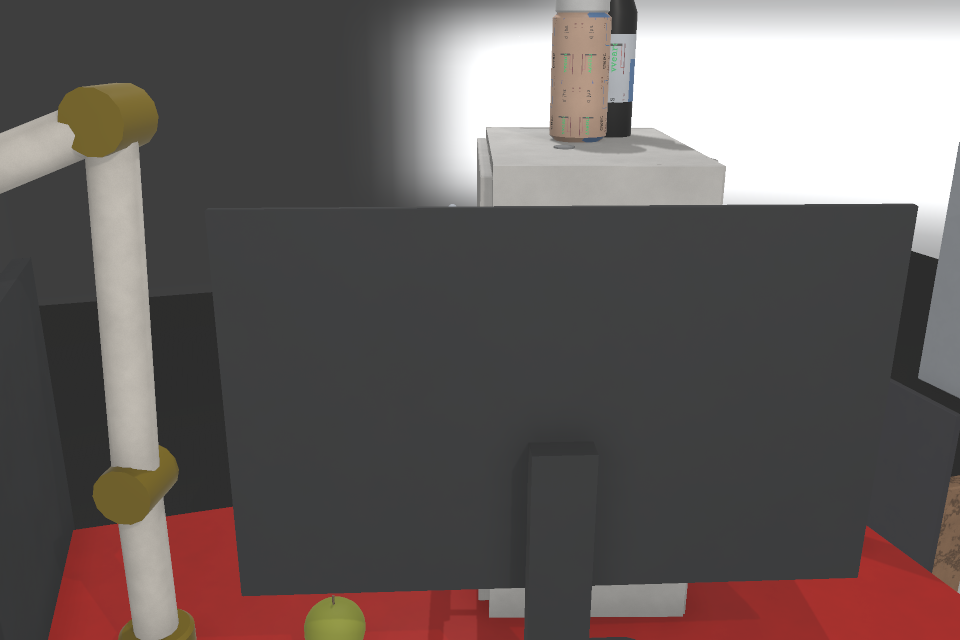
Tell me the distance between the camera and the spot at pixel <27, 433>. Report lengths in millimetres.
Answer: 917 mm
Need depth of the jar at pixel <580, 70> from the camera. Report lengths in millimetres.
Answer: 945 mm
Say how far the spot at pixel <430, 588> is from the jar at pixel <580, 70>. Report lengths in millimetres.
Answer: 555 mm
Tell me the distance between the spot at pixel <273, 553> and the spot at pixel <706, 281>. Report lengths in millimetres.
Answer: 434 mm
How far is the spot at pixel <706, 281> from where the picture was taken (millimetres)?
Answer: 704 mm
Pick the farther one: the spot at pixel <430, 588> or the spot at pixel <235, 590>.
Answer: the spot at pixel <235, 590>
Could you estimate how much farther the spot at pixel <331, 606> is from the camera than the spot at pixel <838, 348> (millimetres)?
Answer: 155 mm
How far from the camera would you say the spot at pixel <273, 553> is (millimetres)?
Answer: 761 mm
